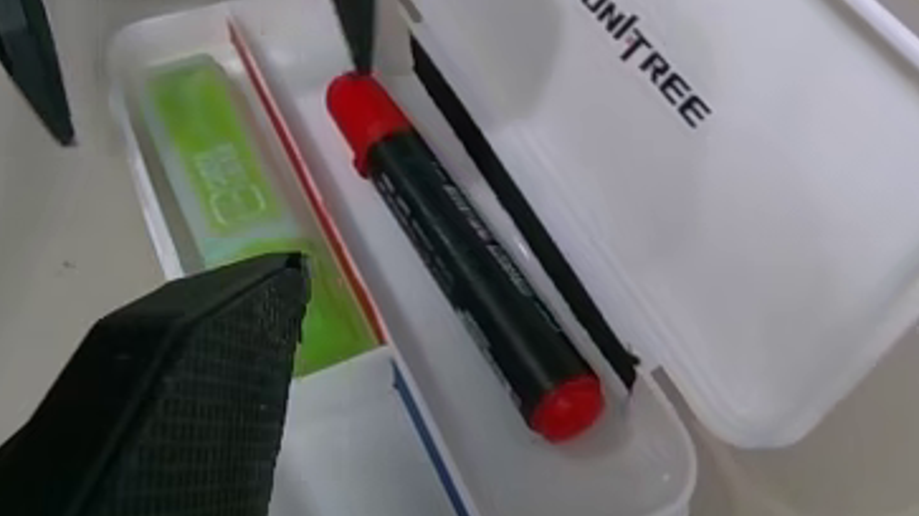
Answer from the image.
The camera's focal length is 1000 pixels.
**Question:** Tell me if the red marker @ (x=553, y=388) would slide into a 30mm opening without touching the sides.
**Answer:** Yes.

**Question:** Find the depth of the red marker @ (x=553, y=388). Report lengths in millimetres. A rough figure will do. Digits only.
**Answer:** 215

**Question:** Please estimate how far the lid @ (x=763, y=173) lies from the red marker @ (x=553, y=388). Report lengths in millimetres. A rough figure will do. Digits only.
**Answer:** 64

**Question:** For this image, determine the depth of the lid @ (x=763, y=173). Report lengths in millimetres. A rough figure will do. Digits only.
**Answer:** 211

